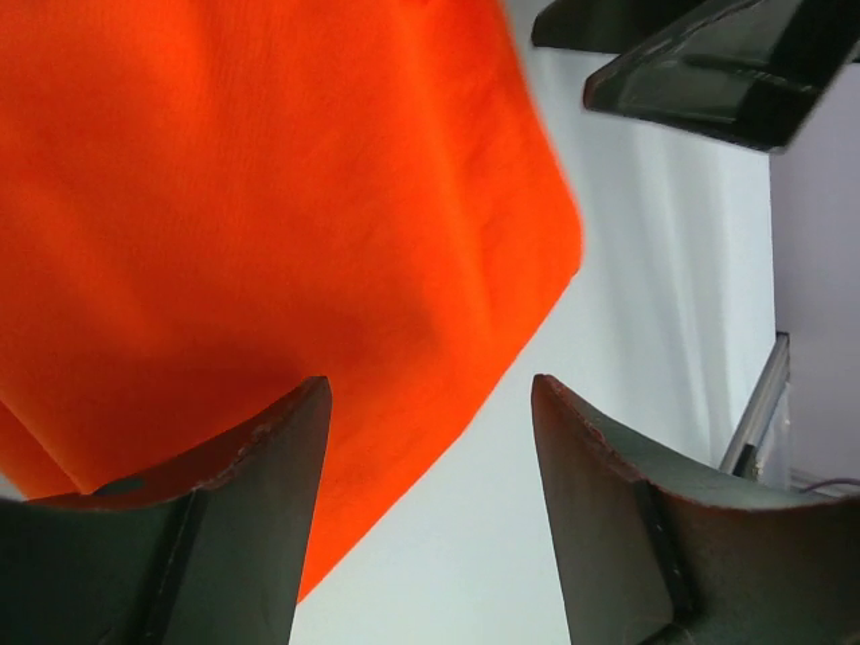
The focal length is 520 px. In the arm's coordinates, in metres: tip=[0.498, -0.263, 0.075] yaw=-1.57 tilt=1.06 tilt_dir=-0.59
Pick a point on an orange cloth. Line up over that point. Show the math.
Orange cloth: at (261, 195)
Going straight down, the gripper lands at: (351, 366)
Gap right in the image: about -0.032 m
Gap up in the image: about 0.053 m
Image right, in the arm's axes = (cos(yaw), sin(yaw)) = (cos(-1.57), sin(-1.57)) = (0.001, -1.000)
Image up, in the arm's axes = (-sin(yaw), cos(yaw)) = (1.000, 0.001)
Move = gap right * image right + gap up * image up = -0.032 * (0.001, -1.000) + 0.053 * (1.000, 0.001) = (0.053, 0.032) m
Target = tip + move = (0.498, -0.263) + (0.053, 0.032) = (0.551, -0.231) m
Distance to move = sqrt(0.053^2 + 0.032^2) = 0.062 m
Lined up before moving (within 0.02 m)? 0.062 >= 0.02, so no
